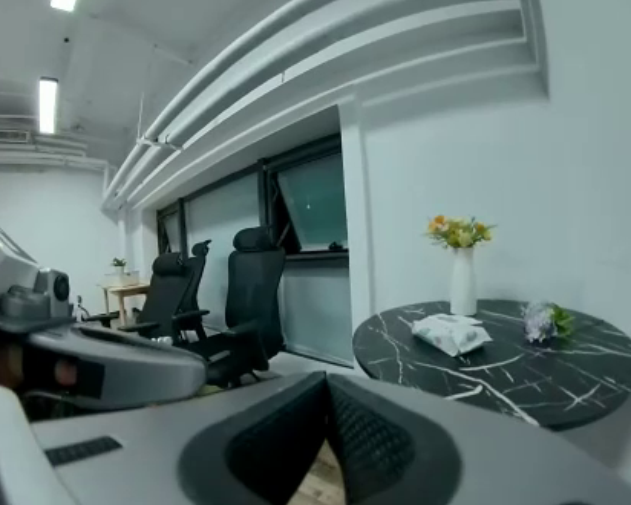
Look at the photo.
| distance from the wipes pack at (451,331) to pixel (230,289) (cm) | 144 |
